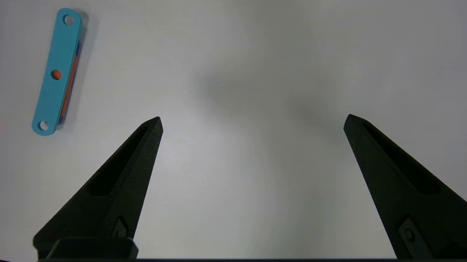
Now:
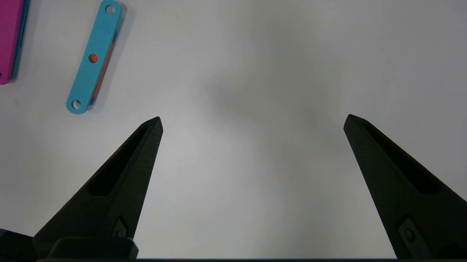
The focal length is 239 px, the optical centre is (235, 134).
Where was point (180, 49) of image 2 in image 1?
[151, 57]
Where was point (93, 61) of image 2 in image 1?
[57, 77]
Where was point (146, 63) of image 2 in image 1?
[115, 75]
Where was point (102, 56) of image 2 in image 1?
[66, 72]
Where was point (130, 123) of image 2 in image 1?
[104, 141]
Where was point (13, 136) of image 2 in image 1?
out of view
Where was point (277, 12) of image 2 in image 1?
[255, 8]
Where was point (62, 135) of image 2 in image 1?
[34, 157]
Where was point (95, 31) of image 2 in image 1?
[54, 45]
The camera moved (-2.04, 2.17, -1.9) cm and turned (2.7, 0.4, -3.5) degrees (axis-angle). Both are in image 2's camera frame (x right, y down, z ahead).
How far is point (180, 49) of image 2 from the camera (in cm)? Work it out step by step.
Same point in image 1: (151, 57)
Lens distortion: small
With the camera's turn undone = (151, 57) rotated by (-2.7, -0.4, 3.5) degrees = (155, 64)
Shift in x = 155 - 180 = -25 px
Pixels from centre = 155 - 235 = -80 px
Depth = (focal length * move right - pixels from centre * move ahead) / shift = (239 * (-2.04) - (-80) * (-1.9)) / (-25) = (-487.56 - 152) / (-25) = -639.56 / (-25) = 25.6 cm
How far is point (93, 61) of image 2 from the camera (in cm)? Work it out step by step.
Same point in image 1: (57, 77)
Lens distortion: small
With the camera's turn undone = (57, 77) rotated by (-2.7, -0.4, 3.5) degrees = (60, 78)
Shift in x = 60 - 93 = -33 px
Pixels from centre = 60 - 235 = -175 px
Depth = (focal length * move right - pixels from centre * move ahead) / shift = (239 * (-2.04) - (-175) * (-1.9)) / (-33) = (-487.56 - 332.5) / (-33) = -820.06 / (-33) = 24.9 cm
